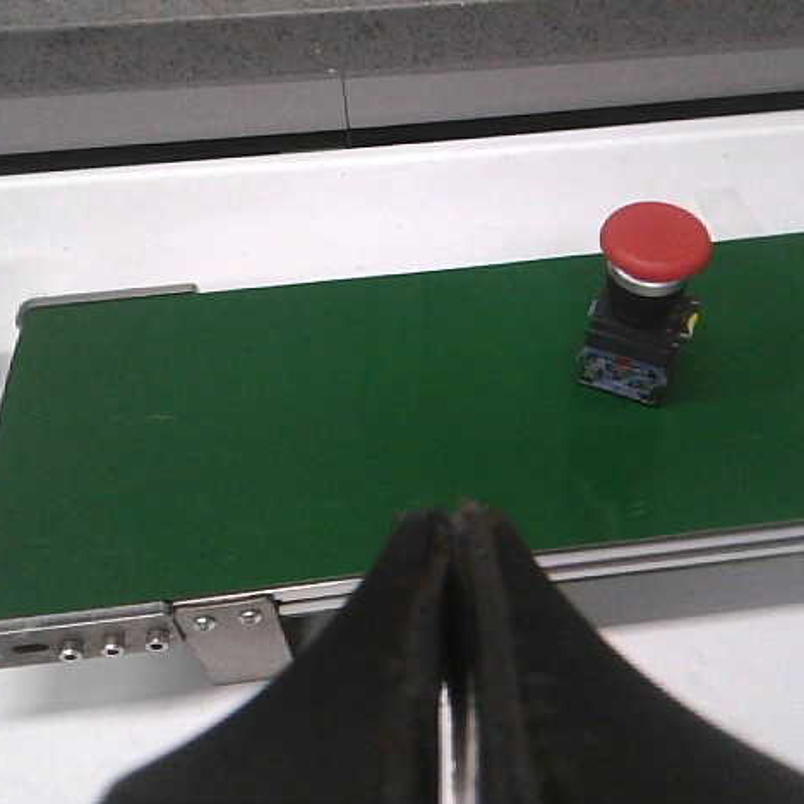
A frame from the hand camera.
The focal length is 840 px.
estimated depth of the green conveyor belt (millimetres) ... 329
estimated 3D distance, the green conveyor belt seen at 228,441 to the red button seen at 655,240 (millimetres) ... 177
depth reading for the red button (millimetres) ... 290
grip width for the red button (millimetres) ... 37
